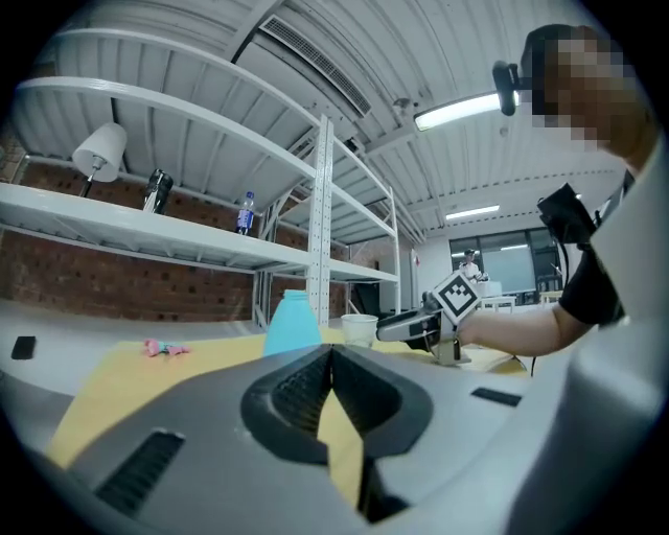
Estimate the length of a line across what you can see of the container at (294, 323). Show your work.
Real size ≈ 5.2 cm
Edges: (269, 325), (315, 314)
Size in pixels = √((315 − 269)² + (325 − 314)²) = 47 px
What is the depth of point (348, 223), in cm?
121.4
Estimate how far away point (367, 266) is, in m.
2.276
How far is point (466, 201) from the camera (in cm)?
241.8
